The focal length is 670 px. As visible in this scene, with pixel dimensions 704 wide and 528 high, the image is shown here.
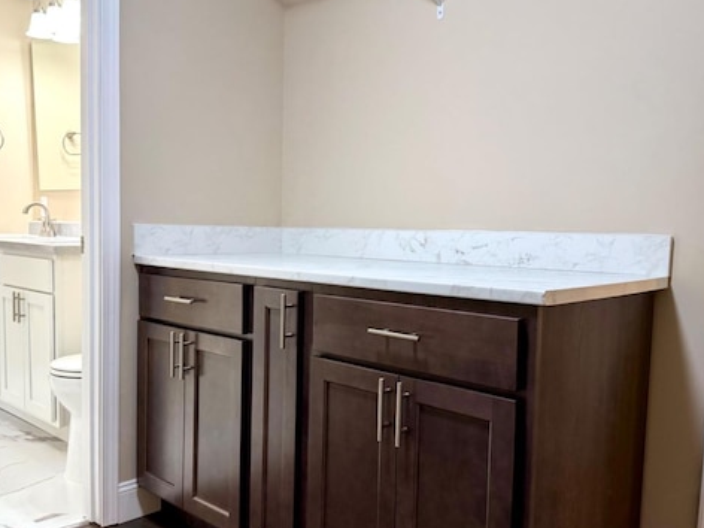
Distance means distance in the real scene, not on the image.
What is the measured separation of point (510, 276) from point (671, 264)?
41cm

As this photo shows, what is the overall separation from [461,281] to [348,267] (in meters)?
0.53

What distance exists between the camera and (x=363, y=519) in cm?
157

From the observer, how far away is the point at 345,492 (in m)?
1.61

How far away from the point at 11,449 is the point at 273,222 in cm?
156

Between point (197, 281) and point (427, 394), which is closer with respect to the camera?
point (427, 394)

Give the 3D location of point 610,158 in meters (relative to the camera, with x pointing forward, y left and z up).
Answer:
(1.81, -0.69, 0.28)

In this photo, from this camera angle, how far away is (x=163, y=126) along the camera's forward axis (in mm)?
2287

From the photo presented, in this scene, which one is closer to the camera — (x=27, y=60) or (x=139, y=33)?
(x=139, y=33)

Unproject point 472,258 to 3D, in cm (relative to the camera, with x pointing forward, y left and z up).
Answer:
(209, -37, 2)

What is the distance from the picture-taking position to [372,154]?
2.39 meters

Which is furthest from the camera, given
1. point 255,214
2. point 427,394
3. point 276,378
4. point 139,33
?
point 255,214

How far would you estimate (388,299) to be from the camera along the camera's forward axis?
1.52m

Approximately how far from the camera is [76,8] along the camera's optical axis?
142 inches

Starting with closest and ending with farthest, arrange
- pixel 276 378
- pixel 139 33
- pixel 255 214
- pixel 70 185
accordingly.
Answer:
pixel 276 378 → pixel 139 33 → pixel 255 214 → pixel 70 185

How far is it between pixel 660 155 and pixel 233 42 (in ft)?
5.06

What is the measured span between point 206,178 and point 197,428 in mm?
912

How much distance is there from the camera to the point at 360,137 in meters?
2.43

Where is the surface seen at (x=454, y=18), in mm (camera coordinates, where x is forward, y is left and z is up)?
(2144, -321, 772)

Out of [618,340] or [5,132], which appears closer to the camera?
[618,340]

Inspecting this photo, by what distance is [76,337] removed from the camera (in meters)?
2.87

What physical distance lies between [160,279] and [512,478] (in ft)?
4.30

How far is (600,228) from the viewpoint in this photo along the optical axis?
5.99 feet
